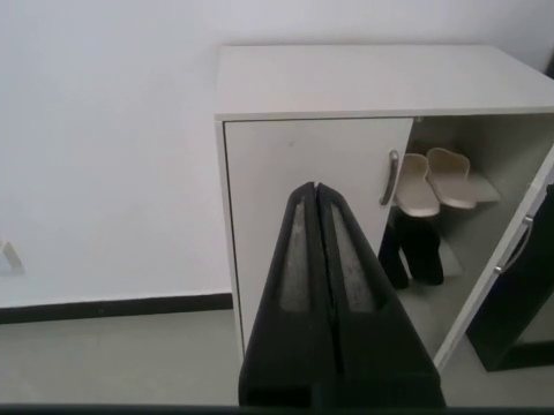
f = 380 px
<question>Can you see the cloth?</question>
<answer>Nope.</answer>
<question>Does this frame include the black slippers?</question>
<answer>Yep.</answer>
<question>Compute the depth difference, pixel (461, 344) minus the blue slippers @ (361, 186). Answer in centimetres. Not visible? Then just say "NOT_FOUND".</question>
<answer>NOT_FOUND</answer>
